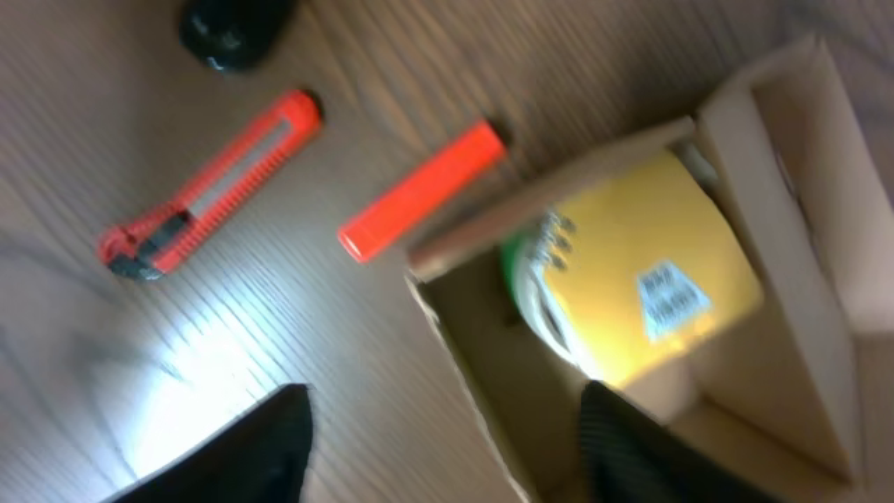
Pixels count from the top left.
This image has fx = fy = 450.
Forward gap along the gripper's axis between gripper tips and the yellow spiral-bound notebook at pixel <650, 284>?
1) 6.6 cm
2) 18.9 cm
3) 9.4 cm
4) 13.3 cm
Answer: 3
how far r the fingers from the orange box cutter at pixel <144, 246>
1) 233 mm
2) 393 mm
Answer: 1
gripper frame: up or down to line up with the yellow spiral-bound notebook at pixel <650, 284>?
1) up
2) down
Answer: 2
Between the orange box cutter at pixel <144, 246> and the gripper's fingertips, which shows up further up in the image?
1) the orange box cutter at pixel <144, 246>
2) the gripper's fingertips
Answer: 1
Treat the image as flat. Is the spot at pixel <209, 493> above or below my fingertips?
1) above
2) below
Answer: 2
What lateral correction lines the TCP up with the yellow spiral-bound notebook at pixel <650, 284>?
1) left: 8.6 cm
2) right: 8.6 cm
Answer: 2
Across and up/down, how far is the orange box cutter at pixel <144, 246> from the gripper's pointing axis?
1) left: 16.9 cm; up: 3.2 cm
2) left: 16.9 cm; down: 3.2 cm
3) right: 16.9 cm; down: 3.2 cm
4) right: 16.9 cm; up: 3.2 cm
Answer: 2
